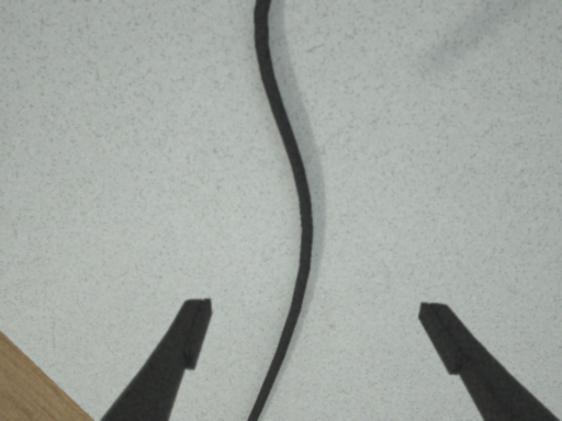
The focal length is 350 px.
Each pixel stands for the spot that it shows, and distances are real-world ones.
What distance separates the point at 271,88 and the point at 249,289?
0.094 metres

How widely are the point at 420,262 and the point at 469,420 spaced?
0.108 metres

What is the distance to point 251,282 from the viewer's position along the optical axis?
166mm

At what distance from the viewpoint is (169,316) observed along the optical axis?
0.176m

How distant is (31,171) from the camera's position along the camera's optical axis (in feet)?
0.493

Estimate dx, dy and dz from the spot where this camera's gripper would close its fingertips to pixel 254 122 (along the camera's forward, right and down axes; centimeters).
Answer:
(3.1, -2.1, -6.5)

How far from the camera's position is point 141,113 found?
0.456 feet

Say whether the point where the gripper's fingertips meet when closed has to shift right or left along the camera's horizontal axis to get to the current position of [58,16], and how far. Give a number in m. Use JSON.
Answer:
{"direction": "left", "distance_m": 0.093}

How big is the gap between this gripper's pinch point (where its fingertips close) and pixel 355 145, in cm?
6.8

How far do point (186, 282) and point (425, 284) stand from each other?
114mm

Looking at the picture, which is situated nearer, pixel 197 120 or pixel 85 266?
pixel 197 120

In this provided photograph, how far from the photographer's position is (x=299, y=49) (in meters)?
0.128

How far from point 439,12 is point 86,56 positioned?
13.1cm

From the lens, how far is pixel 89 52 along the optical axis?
131mm

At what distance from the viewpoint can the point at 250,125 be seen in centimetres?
13.9

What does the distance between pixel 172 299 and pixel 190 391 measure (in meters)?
0.062

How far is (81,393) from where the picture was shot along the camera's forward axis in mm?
199

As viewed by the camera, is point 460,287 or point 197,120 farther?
point 460,287

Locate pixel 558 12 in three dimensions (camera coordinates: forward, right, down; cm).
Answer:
(12.0, 9.6, -6.9)

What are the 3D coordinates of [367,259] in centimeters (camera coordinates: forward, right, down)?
(15.8, 4.0, 2.2)

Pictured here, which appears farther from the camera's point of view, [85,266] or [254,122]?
[85,266]

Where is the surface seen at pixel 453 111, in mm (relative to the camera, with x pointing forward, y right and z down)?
(133, 67, -38)

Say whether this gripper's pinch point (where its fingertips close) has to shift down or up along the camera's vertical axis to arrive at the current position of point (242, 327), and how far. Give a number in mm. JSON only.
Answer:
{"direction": "down", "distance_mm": 30}

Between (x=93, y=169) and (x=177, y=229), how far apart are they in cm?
4.3

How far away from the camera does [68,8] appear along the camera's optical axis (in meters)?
0.126
